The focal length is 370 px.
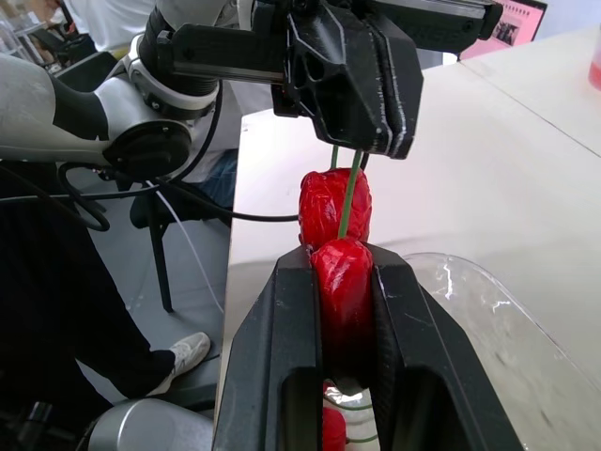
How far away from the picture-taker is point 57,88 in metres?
0.241

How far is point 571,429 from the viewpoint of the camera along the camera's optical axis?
194 millimetres

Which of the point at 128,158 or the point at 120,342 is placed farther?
the point at 120,342

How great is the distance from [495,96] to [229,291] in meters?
0.435

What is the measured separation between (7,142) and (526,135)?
481 mm

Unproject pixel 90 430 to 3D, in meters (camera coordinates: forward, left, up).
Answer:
(0.343, 0.201, -0.193)

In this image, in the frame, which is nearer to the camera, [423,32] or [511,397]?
[423,32]

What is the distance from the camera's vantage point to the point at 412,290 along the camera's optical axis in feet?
0.224

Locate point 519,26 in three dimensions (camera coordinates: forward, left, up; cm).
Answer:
(79.2, -47.3, 43.6)

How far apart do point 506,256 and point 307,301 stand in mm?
278

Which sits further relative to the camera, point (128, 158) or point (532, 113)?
point (532, 113)

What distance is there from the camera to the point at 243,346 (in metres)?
0.061

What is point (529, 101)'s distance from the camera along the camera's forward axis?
0.464m

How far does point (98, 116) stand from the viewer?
0.854 ft

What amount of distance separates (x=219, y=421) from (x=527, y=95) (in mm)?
561

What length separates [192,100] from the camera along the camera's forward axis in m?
0.262

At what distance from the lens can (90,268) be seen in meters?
0.819

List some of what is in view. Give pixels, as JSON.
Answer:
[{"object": "thin green stem", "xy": [349, 193]}]
